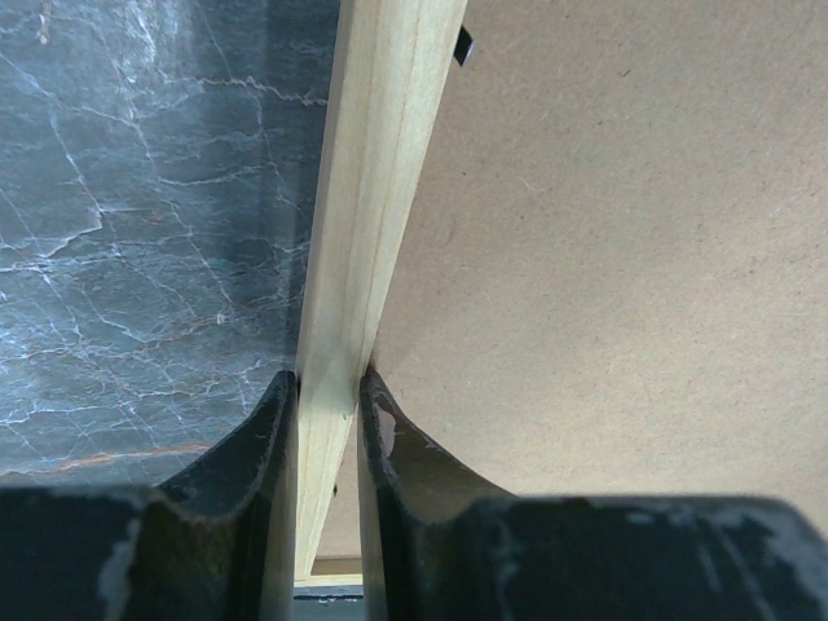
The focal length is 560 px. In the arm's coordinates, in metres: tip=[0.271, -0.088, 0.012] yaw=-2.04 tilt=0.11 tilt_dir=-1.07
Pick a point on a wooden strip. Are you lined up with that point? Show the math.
Wooden strip: at (397, 32)
Where the gripper would land: (329, 381)
Gap right in the image ≈ 0.011 m
Gap up in the image ≈ 0.089 m
Image right, in the arm's axes = (cos(yaw), sin(yaw)) = (cos(-2.04), sin(-2.04)) = (-0.452, -0.892)
Image up, in the arm's axes = (-sin(yaw), cos(yaw)) = (0.892, -0.452)
Move = gap right · image right + gap up · image up = 0.011 · (-0.452, -0.892) + 0.089 · (0.892, -0.452) = (0.074, -0.050) m
New position = tip + move = (0.271, -0.088) + (0.074, -0.050) = (0.345, -0.138) m
Distance to move = √(0.074² + (-0.050)²) = 0.089 m
Lined up (within 0.02 m)? 0.089 ≥ 0.02, so no
